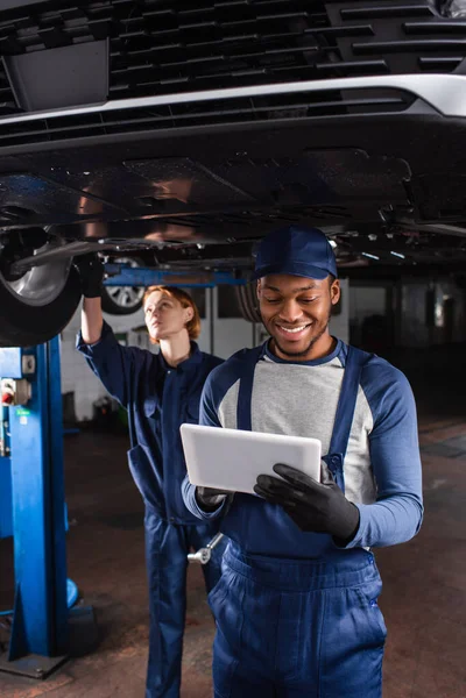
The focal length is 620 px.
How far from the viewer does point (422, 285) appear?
704 inches

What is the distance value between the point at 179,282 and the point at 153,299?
4.80 ft

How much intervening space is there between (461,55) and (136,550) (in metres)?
3.40

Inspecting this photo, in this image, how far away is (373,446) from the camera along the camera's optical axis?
4.21 ft

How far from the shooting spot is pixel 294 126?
2.93 ft

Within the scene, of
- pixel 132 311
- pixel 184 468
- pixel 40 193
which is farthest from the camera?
pixel 132 311

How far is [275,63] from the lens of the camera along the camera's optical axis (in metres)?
0.95

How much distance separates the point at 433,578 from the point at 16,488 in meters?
2.21

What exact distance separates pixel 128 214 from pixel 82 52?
1.43ft

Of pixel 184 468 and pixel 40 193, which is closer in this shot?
pixel 40 193

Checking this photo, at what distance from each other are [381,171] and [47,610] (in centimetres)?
223

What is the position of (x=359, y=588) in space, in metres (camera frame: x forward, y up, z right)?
(1.29, -0.50, 0.27)

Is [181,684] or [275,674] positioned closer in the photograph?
[275,674]

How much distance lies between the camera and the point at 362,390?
1310 millimetres

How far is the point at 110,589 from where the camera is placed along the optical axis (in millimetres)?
3188

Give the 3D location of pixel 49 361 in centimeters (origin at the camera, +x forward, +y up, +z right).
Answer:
(259, -5, -77)

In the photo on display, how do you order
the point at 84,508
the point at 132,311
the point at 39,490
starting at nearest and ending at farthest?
1. the point at 39,490
2. the point at 84,508
3. the point at 132,311

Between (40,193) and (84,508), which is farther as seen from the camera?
(84,508)

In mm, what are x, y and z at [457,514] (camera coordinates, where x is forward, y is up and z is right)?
(4324, -1166, 1575)

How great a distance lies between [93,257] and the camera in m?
2.28

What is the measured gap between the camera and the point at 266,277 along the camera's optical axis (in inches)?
54.4

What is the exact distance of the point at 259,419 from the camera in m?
1.38

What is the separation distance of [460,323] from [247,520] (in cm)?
2019
